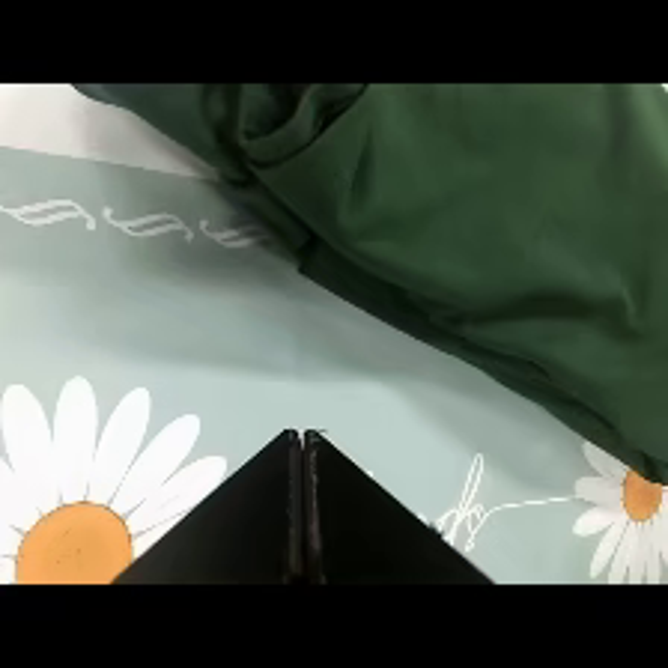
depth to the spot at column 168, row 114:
9.5 in
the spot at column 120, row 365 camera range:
9.7 in
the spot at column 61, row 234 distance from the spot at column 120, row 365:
1.9 in
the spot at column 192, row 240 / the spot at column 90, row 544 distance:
4.4 in
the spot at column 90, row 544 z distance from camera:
9.5 in
